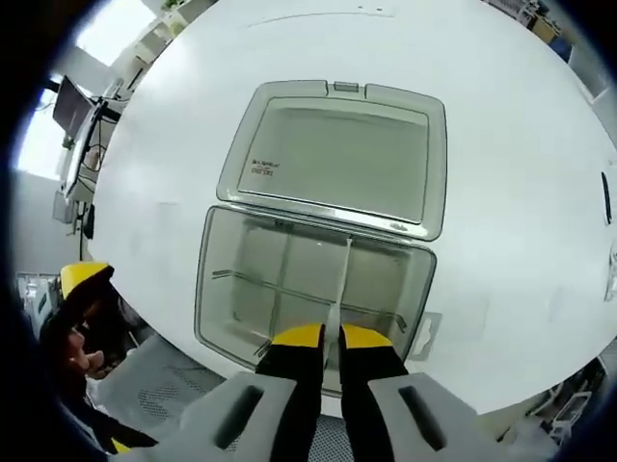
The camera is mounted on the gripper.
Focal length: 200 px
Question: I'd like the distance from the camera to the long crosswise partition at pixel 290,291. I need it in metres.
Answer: 0.168 metres.

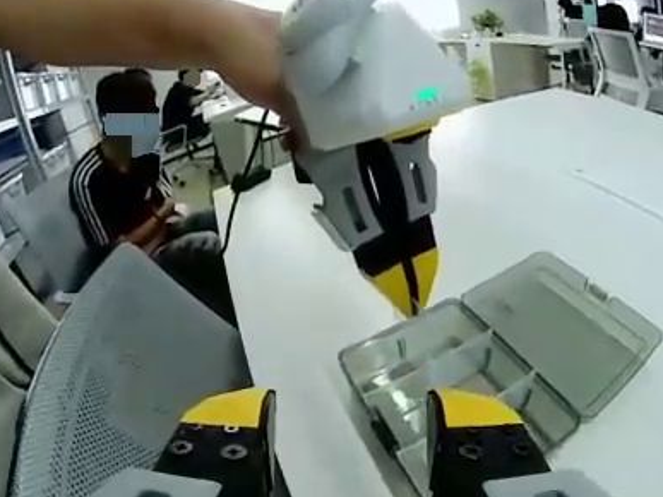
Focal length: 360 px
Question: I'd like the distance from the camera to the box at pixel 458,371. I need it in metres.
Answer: 0.274 metres.

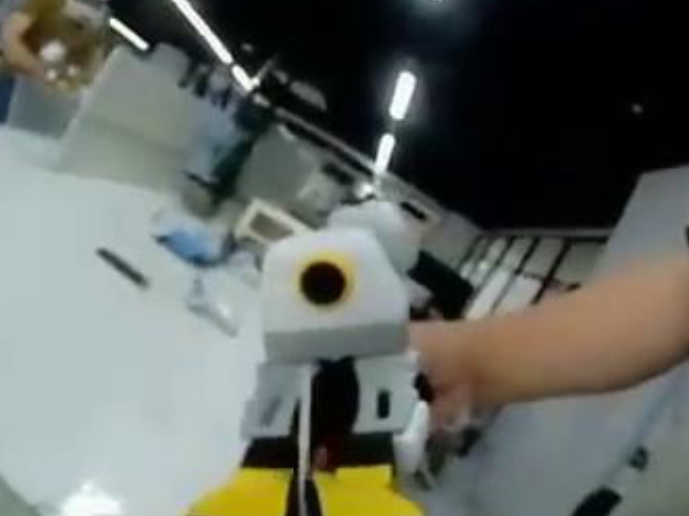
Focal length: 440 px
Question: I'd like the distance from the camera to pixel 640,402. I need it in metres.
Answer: 1.627 metres.

